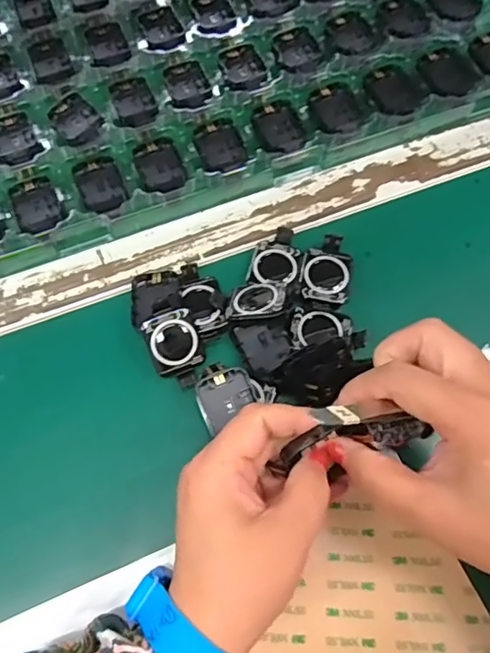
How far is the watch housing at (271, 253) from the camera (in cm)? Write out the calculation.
Opposite edges: (282, 227), (282, 284)
Actual size ≈ 3.9 cm
Size in pixels = 284 - 227 = 57 px
Focal length ≈ 540 px
Distance = focal length · actual size / size in pixels = 540 · 3.9 / 57 = 36.9 cm
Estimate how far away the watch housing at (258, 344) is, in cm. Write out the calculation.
Opposite edges: (257, 320), (269, 381)
Actual size ≈ 3.9 cm
Size in pixels = √((269 - 257)² + (381 - 320)²) = 62 px
Distance = focal length · actual size / size in pixels = 540 · 3.9 / 62 = 34.0 cm
